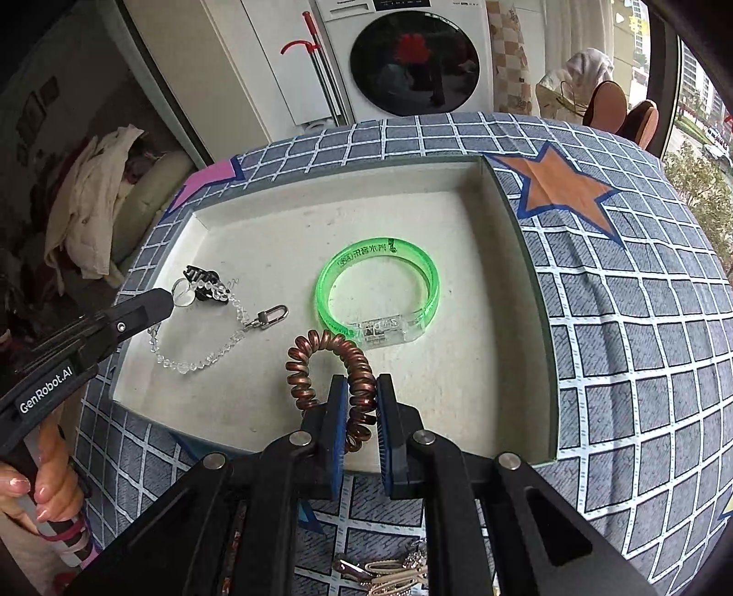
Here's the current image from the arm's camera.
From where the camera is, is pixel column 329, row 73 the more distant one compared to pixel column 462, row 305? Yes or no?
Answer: Yes
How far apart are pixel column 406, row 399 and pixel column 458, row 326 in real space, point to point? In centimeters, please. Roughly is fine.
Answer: Roughly 5 centimetres
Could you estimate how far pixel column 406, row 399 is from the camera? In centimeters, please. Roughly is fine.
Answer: Roughly 14 centimetres
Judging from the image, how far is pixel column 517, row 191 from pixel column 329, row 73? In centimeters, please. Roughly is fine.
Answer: Roughly 86 centimetres
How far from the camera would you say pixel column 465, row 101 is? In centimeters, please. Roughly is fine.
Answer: Roughly 83 centimetres
